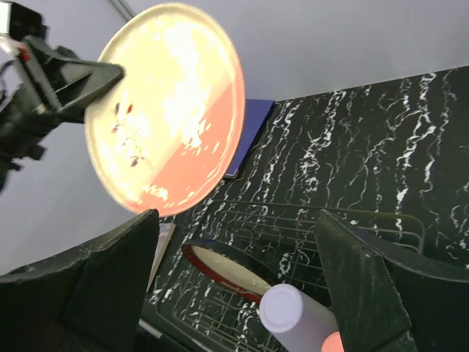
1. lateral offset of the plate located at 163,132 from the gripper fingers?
71 millimeters to the left.
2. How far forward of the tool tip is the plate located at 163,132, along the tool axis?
137 millimeters.
